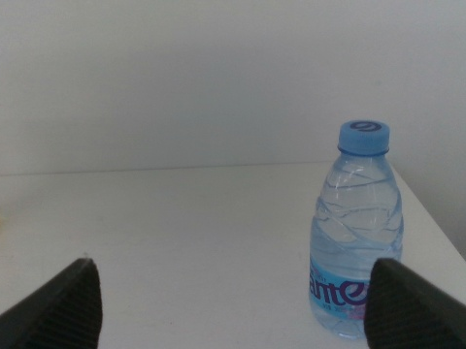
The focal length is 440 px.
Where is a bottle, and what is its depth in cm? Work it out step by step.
Location: (356, 233)
Edge pixels: (312, 225), (402, 233)
Size in pixels = sqrt((402 - 312)^2 + (233 - 225)^2) = 90 px
Actual size ≈ 6.0 cm
Distance = focal length * actual size / size in pixels = 440 * 6.0 / 90 = 29.3 cm
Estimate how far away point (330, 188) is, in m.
0.299
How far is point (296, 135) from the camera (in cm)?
62.7
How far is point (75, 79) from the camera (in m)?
0.602
